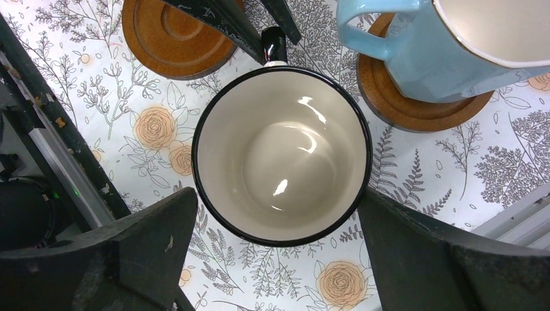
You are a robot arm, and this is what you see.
### Which half of the frame is the better place to drop a tool that must not touch the coaster seen at [419, 116], left or right?
left

### Want the coaster seen at [419, 116] closer to the image centre? Push it from which side, left or right?
right

